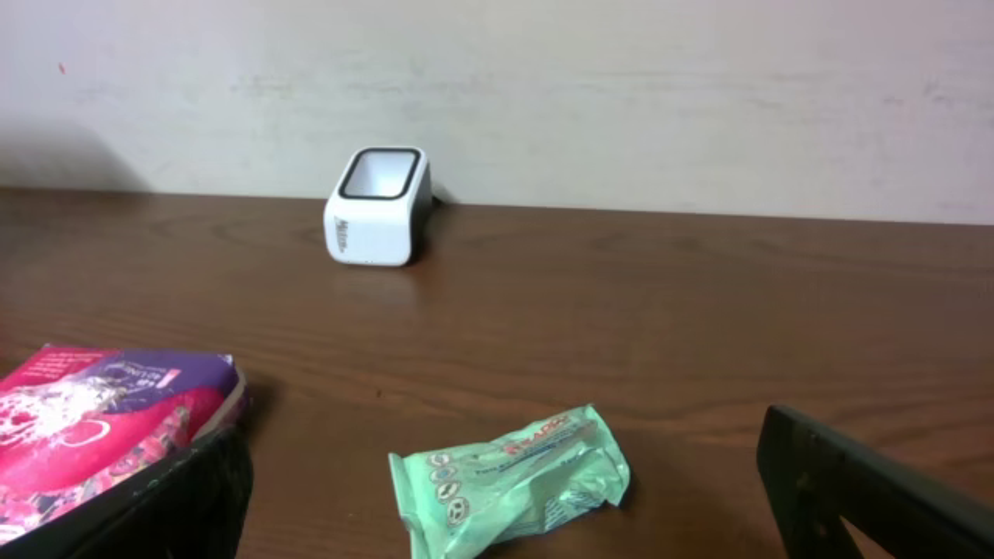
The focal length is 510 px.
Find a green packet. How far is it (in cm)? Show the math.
Pixel: (491, 491)
Edge pixels: (400, 513), (623, 458)
Size in the image = √((623 - 400)² + (513 - 458)²) = 230 px
Real size ≈ 11.5 cm
Depth = focal length · real size / size in the image = 510 · 11.5 / 230 = 25.5 cm
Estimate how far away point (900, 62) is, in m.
0.474
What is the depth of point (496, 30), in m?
0.525
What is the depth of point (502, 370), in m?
0.363
